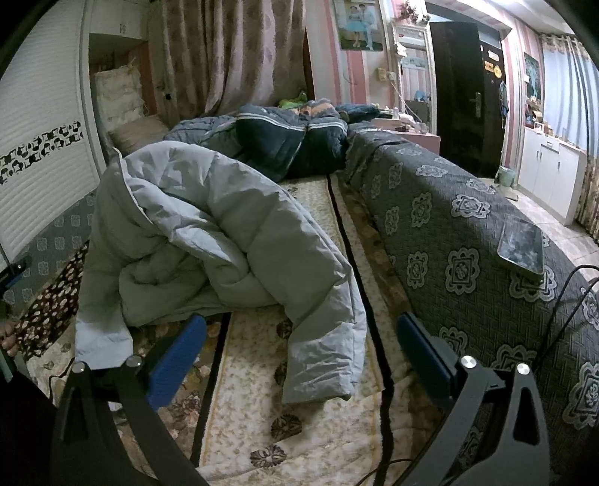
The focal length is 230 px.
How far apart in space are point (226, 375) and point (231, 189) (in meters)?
0.34

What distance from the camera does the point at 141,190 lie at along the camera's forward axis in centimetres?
34.7

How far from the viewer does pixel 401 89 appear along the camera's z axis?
5.357 feet

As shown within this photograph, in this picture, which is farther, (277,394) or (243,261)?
(243,261)

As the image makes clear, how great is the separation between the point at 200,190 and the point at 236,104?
1.85 meters

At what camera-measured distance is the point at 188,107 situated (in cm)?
173.9

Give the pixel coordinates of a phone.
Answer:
[520,246]

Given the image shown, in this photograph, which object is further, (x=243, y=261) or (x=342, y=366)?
(x=243, y=261)

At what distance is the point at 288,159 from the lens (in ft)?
3.46

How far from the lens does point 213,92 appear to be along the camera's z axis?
1594 millimetres

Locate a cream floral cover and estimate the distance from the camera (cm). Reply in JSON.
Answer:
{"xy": [270, 411], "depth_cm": 28.2}

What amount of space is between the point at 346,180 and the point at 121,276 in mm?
892

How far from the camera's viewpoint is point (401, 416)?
23.7 cm

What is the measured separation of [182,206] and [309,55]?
1.98 metres

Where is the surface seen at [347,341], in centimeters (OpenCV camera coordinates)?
(6.0, 11.9, 26.6)

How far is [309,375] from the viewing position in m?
0.26

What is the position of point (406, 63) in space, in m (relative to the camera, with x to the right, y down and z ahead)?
(1.018, -1.740, 1.483)

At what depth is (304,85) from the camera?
1792 mm

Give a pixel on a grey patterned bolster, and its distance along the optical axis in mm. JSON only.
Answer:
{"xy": [467, 243], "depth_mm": 274}
